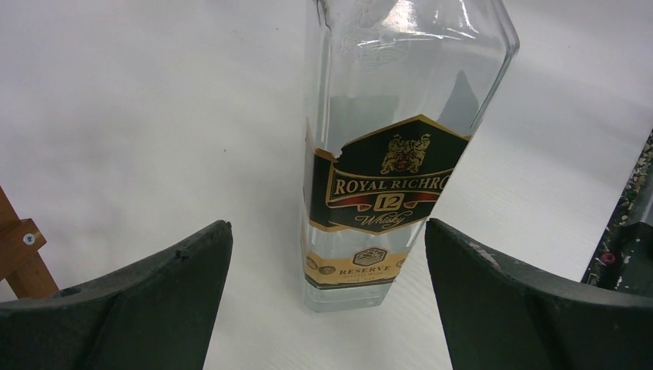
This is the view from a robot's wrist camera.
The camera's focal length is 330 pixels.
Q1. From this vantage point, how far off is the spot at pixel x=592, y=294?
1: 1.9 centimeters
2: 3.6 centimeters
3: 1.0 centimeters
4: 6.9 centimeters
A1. 4

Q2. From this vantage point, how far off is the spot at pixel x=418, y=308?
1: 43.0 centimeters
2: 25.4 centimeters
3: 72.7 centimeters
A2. 2

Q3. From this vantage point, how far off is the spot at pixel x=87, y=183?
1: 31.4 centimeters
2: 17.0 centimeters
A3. 1

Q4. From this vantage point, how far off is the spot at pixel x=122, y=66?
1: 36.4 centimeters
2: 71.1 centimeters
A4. 1

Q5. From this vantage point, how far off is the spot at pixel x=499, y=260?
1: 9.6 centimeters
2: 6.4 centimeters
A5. 1

